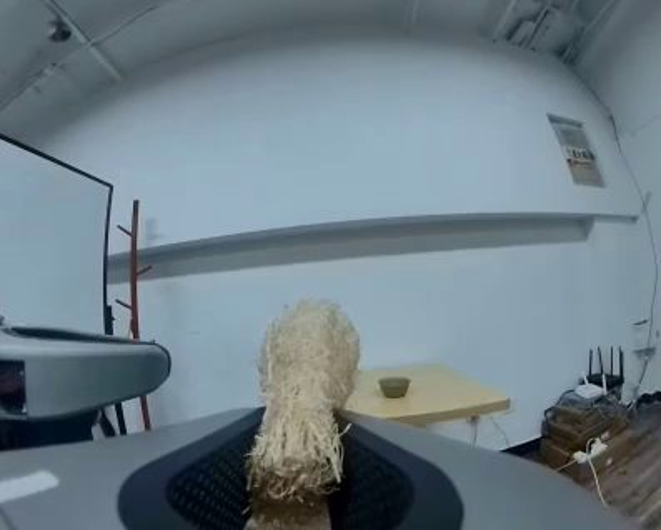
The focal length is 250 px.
Checking: how far is pixel (295,157) from my camera right now in feet? A rough figure will do. Answer: 4 ft
What distance separates pixel (164,174) from pixel (415,227) in feet? A rough figure will do. Answer: 5 ft
How long would a straight line from pixel (295,157) to pixel (450,195) be in feet? A rough figure will do. Answer: 3 ft
How far is pixel (415,227) from where the picture was taken in feet? A rough figure will do. Answer: 4 ft
Of pixel (117,219) and pixel (127,80), which lies nearer to the camera? Answer: Pixel (117,219)
